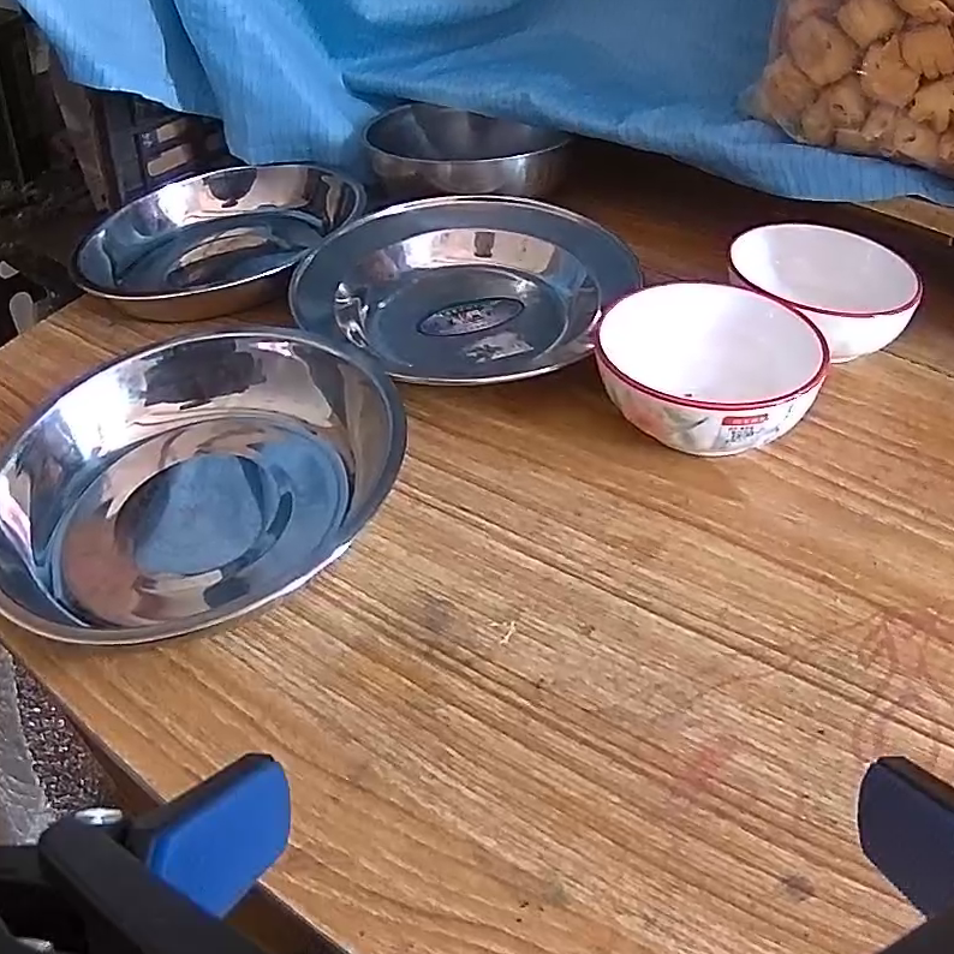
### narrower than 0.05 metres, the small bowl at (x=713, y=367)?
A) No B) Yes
A

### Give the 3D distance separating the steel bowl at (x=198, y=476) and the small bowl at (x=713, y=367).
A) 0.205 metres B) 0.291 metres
A

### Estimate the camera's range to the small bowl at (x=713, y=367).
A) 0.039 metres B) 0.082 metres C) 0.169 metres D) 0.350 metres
D

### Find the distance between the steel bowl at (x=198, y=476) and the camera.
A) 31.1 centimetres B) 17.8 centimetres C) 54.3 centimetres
A

